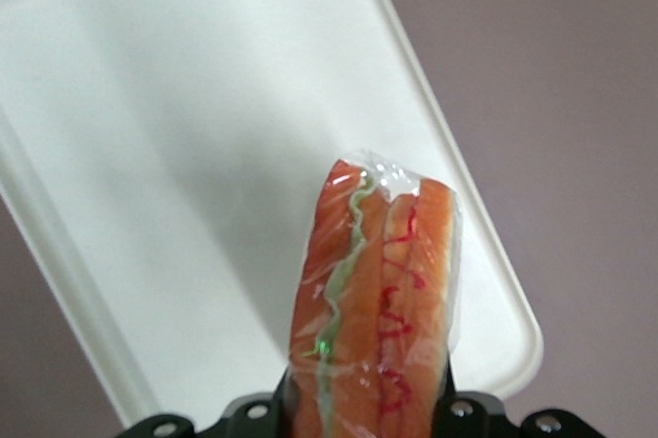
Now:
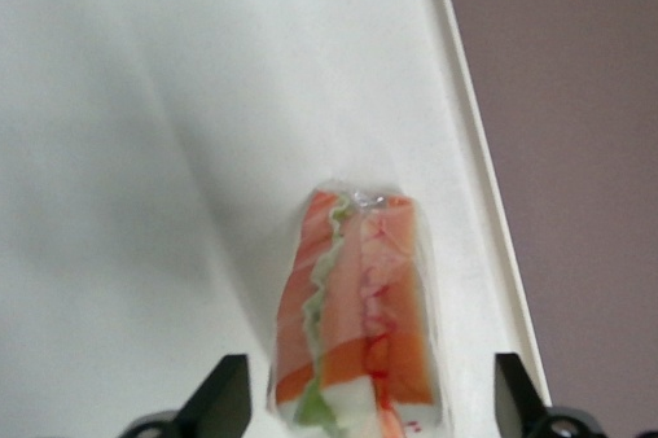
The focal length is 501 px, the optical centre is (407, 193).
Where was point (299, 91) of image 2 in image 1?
[295, 78]
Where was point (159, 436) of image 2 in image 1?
on the gripper
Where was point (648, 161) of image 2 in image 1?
[563, 79]
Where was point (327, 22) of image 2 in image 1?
[304, 27]
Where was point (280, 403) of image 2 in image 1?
moved
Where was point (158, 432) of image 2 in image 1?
on the gripper
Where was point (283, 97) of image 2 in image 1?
[284, 84]
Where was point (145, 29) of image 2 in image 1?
[188, 57]
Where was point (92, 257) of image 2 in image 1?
[183, 211]
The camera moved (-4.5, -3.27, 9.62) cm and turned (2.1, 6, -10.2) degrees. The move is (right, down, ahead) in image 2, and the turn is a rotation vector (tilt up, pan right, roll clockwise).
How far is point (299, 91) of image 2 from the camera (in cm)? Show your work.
Match in image 1: (295, 78)
Lens distortion: small
Corrected for the turn = (295, 78) rotated by (-2.1, -6, 10.2) degrees = (261, 71)
Disparity in x = 261 − 299 = -38 px
Pixels from centre = 261 − 407 = -146 px
Depth = (focal length × move right − pixels from centre × move ahead) ÷ disparity = (501 × (-4.5) − (-146) × 9.62) ÷ (-38) = (-2254.5 − (-1404.52)) ÷ (-38) = -849.98 ÷ (-38) = 22.4 cm
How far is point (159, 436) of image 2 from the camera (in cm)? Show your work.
Match in image 1: it moves with the camera, so can't triangulate
Estimated depth ≈ 9.9 cm
